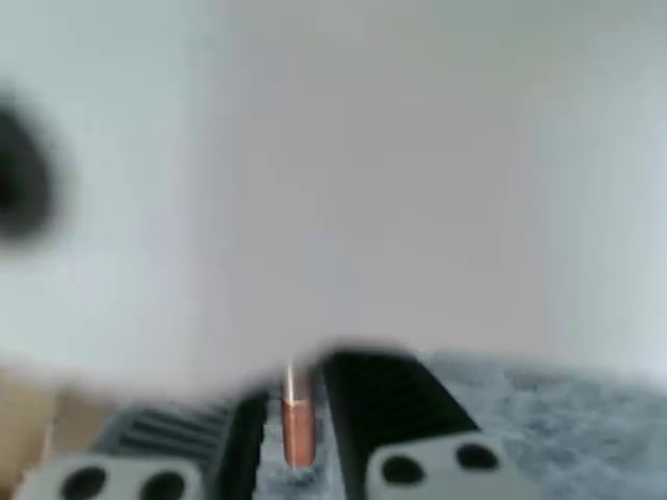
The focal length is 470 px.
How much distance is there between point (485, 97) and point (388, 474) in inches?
3.12

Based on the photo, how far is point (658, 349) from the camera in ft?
0.412

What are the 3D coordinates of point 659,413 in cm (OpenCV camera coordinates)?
(9.3, 4.6, 13.3)

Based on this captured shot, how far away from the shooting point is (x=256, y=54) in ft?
0.351

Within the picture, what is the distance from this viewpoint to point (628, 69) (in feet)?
0.335

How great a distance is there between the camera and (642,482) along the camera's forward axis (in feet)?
0.466

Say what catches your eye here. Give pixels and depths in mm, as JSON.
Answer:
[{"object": "copper bolt", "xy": [298, 431], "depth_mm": 144}]

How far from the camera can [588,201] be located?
0.112 metres

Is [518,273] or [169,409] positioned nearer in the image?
[169,409]

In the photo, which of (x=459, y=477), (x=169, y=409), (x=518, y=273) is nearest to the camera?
(x=459, y=477)

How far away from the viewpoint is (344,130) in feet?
0.372

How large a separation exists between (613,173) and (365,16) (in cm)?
6.7

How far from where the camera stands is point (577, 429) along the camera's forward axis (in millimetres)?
137

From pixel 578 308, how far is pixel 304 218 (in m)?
0.075

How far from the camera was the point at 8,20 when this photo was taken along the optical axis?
0.111 meters

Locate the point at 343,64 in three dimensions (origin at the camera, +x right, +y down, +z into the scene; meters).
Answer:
(0.003, -0.042, 0.106)

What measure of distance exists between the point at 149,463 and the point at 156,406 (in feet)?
0.065

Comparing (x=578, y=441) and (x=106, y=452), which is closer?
(x=106, y=452)
